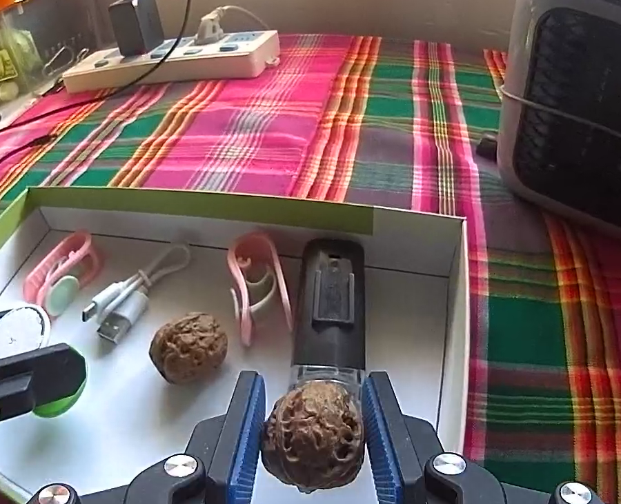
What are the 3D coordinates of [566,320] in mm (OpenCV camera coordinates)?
(114, 29, 162)

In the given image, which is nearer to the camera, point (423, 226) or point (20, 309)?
point (20, 309)

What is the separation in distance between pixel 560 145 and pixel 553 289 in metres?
0.07

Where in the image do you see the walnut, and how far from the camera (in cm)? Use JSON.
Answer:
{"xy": [314, 434], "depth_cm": 9.6}

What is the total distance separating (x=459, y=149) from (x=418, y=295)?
5.11 inches

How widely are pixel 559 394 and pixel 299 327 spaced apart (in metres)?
0.11

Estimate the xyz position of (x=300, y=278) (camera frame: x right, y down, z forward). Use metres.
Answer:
(-0.004, 0.011, 0.169)

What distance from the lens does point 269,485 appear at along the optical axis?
126 millimetres

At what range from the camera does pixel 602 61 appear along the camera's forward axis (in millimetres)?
141

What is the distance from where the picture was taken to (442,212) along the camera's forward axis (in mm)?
218

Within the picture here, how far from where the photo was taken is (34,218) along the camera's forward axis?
0.22 meters

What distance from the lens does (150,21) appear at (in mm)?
390

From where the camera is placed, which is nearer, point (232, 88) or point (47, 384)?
point (47, 384)

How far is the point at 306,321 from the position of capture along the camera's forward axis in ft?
0.48

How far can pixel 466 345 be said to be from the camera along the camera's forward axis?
4.69 inches

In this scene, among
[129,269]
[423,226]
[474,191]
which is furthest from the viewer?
[474,191]

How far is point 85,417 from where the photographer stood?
0.15m

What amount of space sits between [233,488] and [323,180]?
0.19 metres
